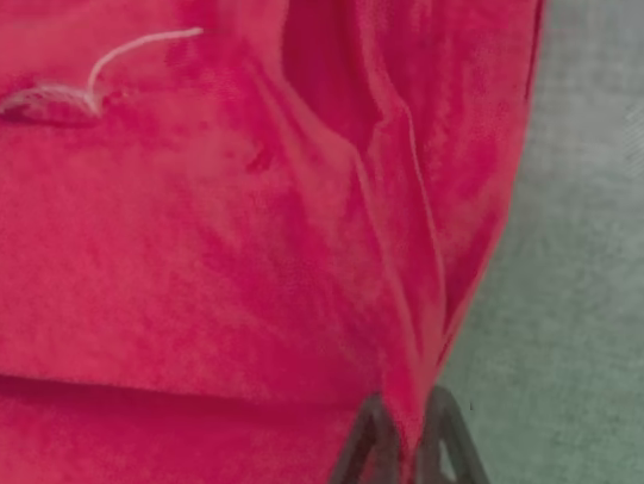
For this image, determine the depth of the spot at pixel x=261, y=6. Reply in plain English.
Depth: 0.112 m.
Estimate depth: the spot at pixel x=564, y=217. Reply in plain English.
Estimated at 0.104 m.
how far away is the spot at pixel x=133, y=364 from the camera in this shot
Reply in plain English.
Depth: 0.127 m.
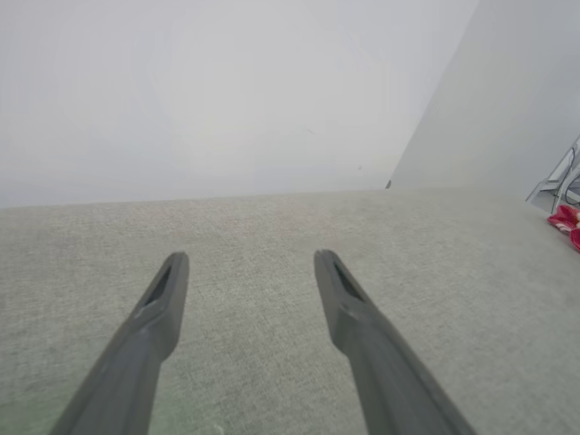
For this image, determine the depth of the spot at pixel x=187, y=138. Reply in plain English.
Depth: 0.393 m.
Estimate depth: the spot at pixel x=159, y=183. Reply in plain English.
Estimated at 0.404 m.
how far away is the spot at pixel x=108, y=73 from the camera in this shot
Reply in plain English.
Depth: 0.302 m.
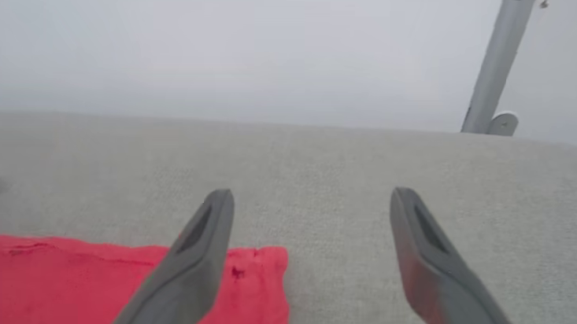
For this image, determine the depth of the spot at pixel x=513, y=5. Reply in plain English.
Depth: 0.550 m.
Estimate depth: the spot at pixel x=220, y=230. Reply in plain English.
Estimated at 0.099 m.
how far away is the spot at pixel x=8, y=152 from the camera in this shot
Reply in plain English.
Depth: 0.418 m.
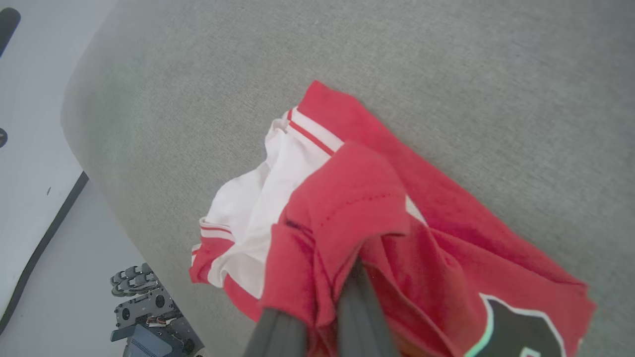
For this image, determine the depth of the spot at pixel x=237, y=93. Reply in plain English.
Depth: 0.224 m.
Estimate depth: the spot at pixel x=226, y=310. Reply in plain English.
Estimated at 0.200 m.
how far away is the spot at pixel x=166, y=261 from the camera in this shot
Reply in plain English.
Depth: 0.234 m.
